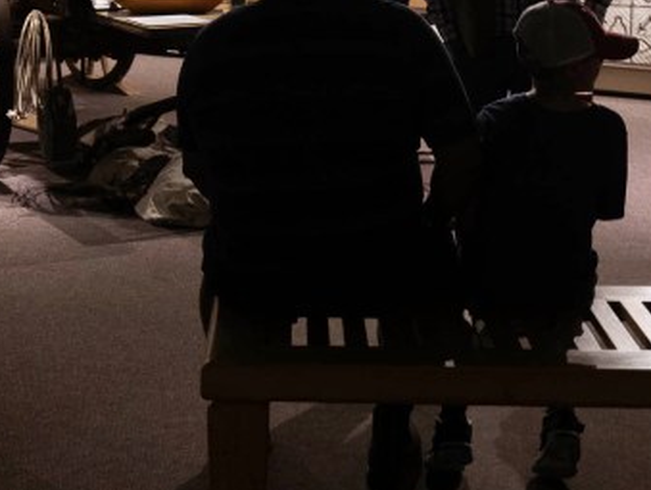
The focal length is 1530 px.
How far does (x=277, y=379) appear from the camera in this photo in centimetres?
265

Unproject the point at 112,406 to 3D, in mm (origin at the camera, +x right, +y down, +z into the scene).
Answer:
(-546, 414, 3917)

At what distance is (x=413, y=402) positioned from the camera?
2688mm

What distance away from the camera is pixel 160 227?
19.6ft

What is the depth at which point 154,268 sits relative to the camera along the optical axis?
5336mm

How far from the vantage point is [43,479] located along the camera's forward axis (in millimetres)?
3426

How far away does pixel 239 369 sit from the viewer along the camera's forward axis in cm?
264

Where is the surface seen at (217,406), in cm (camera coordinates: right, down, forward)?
(-19, 28, 270)

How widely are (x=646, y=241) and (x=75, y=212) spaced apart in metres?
2.23

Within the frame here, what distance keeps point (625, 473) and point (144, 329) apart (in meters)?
1.61

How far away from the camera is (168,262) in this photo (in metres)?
5.43

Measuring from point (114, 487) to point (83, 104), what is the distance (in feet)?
19.1

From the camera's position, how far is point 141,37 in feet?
20.3

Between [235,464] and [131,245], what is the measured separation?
3.04m

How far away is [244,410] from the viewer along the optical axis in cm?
270

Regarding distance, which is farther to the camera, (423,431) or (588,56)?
(423,431)

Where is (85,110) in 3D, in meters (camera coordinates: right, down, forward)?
(-1.39, -0.78, 8.78)

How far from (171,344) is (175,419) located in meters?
0.64

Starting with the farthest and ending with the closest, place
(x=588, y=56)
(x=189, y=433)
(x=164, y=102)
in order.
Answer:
(x=164, y=102)
(x=189, y=433)
(x=588, y=56)

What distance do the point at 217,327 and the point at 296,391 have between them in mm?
249

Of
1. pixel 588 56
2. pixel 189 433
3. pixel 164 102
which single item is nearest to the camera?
pixel 588 56

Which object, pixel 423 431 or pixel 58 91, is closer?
pixel 423 431
